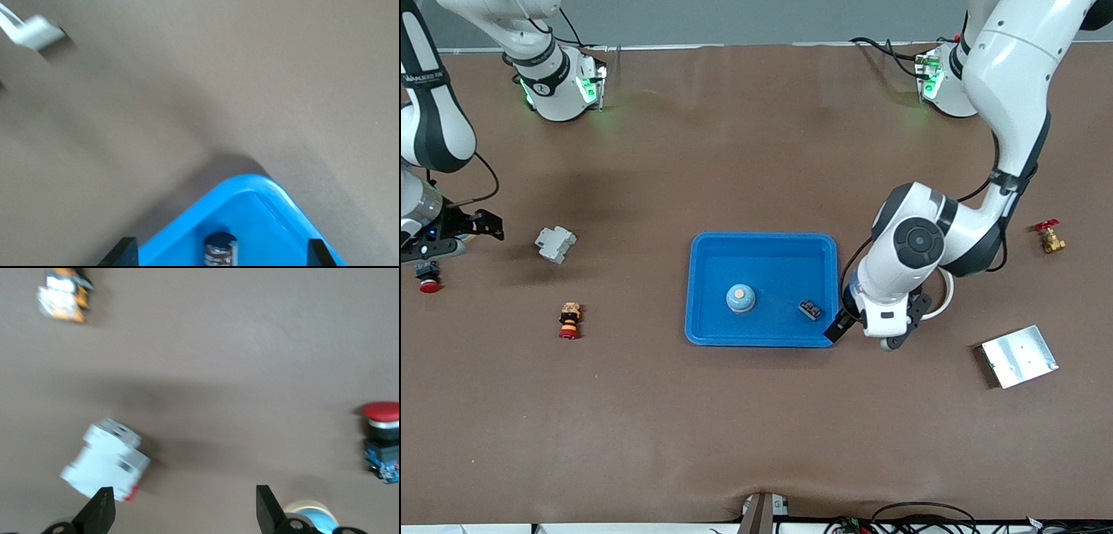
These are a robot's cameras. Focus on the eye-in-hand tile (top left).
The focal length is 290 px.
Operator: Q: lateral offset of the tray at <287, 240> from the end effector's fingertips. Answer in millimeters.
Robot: right: 54 millimeters
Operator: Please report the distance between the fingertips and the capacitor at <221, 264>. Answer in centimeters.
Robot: 7.8 centimeters
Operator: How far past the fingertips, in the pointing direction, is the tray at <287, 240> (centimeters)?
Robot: 10.2 centimeters
